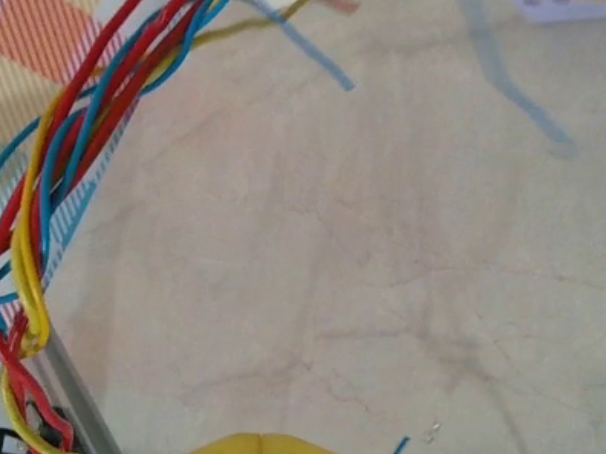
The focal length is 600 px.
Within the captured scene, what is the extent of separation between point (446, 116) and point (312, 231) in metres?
0.108

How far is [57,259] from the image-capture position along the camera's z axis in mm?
724

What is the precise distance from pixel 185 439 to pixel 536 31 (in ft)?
1.080

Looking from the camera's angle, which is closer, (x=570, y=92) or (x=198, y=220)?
(x=570, y=92)

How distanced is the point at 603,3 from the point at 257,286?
25.2 centimetres

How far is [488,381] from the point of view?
0.274 m

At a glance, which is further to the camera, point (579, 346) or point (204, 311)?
point (204, 311)

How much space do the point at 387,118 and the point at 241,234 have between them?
138 millimetres

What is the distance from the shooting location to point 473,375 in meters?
0.280

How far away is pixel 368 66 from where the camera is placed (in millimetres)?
411

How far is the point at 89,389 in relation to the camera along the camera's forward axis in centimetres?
52.2

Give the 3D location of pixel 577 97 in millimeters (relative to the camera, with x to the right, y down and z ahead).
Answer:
(129, -61, 295)

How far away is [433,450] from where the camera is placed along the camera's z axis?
0.917ft

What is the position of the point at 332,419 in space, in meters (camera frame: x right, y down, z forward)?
(0.016, 0.104, 0.325)

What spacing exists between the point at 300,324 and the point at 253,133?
0.180m

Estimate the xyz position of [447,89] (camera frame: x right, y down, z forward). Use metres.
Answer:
(0.082, -0.079, 0.355)

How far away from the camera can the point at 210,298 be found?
443 mm

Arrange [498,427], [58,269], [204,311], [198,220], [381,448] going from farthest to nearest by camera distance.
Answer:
[58,269], [198,220], [204,311], [381,448], [498,427]

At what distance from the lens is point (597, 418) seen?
239mm

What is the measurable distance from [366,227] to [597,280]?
13.4 cm

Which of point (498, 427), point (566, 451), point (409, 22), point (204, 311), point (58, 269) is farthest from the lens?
point (58, 269)

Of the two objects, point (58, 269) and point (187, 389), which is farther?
point (58, 269)

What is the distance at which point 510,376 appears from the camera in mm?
268
